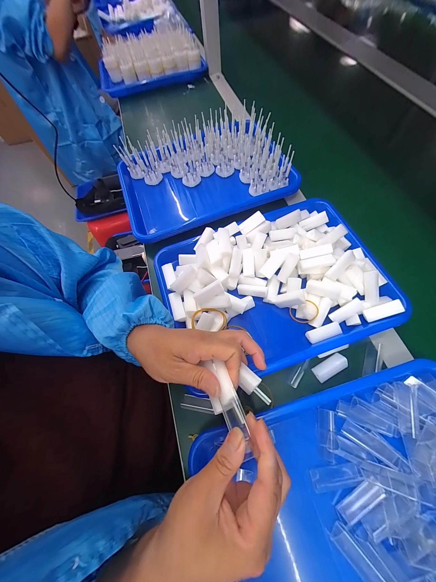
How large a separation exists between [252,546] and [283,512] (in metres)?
0.14

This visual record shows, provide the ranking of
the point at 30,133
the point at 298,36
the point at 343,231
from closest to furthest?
the point at 343,231
the point at 30,133
the point at 298,36

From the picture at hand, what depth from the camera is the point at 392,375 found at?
0.26m

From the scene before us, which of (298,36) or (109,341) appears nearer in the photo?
(109,341)

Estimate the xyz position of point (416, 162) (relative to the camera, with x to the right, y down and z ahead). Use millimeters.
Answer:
(994, -644, 1044)

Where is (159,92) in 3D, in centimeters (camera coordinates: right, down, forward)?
(-17.3, -58.9, 61.8)

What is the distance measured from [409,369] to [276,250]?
0.23 metres

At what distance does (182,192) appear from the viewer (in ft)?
1.44

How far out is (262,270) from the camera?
12.80 inches

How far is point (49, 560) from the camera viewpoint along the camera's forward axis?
14.4cm

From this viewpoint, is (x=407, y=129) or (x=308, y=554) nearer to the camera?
(x=308, y=554)

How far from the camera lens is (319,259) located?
0.31 m

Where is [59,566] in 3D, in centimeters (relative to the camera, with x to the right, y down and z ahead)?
(-11.4, 19.8, 15.0)

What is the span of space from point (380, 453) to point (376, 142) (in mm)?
1386

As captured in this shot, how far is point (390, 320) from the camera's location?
0.931 ft

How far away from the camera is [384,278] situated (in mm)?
302

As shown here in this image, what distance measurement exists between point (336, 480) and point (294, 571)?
9.8 centimetres

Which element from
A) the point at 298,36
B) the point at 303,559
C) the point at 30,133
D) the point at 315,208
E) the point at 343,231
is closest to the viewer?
the point at 303,559

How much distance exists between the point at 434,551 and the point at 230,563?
0.686ft

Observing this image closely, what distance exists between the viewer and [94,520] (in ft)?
0.58

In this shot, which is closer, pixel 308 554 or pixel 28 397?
pixel 28 397

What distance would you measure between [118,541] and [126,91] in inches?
36.24

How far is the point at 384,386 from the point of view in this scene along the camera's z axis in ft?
0.87
